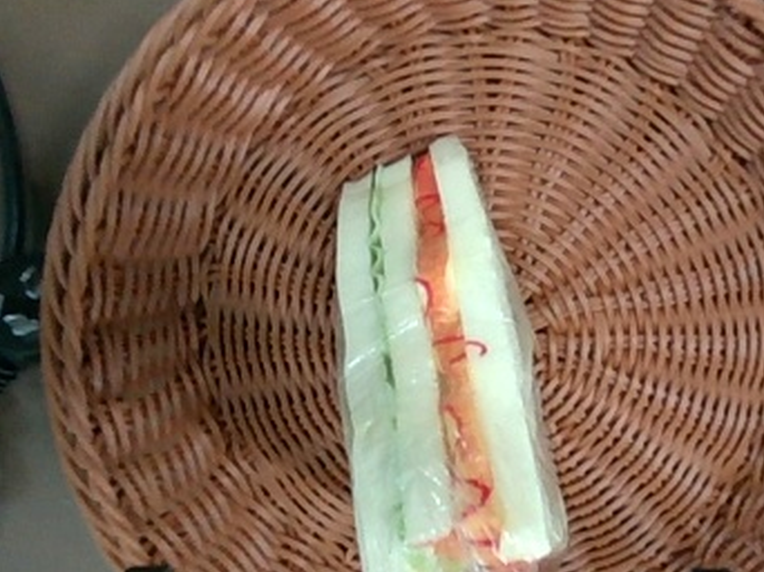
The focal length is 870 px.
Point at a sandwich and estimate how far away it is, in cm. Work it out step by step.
Position in the image: (441, 389)
Edge pixels: (343, 405), (532, 369)
Size in the image = sqrt((532 - 343)^2 + (405 - 369)^2) = 192 px
Real size ≈ 5.4 cm
Distance from the camera = focal length * real size / size in the image = 870 * 5.4 / 192 = 24.5 cm
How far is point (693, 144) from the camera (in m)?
0.309
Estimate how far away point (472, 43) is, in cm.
30.8
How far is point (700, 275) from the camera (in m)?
0.311
